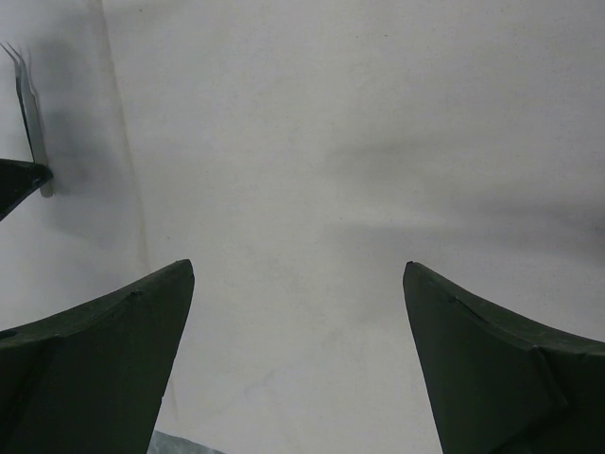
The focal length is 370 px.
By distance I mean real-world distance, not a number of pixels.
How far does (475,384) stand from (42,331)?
0.315ft

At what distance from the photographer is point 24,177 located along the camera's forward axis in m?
0.287

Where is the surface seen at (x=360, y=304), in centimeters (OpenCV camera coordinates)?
(3.1, 4.9, 23.1)

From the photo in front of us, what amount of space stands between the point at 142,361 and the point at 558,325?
0.642ft

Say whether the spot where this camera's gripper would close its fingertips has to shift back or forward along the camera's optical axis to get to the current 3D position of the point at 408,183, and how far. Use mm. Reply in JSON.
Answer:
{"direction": "forward", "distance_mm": 51}

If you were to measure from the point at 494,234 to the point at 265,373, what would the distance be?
7.38 inches

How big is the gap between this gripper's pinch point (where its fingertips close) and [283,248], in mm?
93

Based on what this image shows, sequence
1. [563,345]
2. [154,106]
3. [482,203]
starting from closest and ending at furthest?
[563,345]
[482,203]
[154,106]

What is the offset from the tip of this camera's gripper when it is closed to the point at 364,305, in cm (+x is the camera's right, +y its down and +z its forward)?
(3.9, 3.2, 8.1)

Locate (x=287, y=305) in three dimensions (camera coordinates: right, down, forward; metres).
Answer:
(-0.015, 0.054, 0.252)

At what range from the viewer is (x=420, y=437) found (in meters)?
0.239

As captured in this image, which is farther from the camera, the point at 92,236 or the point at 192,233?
the point at 92,236

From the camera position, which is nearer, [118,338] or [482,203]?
[118,338]

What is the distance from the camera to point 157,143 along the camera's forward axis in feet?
0.848

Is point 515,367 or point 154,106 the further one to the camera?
point 154,106

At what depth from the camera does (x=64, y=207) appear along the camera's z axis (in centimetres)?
31.4

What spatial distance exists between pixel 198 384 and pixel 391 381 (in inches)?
6.54

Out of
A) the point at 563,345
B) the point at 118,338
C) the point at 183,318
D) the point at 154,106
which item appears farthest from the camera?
the point at 154,106

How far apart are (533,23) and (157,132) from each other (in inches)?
8.91

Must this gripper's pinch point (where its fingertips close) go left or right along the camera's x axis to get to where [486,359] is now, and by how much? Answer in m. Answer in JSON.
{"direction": "right", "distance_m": 0.043}

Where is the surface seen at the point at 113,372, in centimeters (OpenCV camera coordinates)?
(-4.9, 3.6, 9.1)

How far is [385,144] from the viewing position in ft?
0.656

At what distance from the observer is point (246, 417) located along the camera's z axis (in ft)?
0.976

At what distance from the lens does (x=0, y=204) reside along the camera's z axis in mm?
273

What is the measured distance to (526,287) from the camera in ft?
0.626

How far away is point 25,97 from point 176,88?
0.153m

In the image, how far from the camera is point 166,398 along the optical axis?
1.086 feet
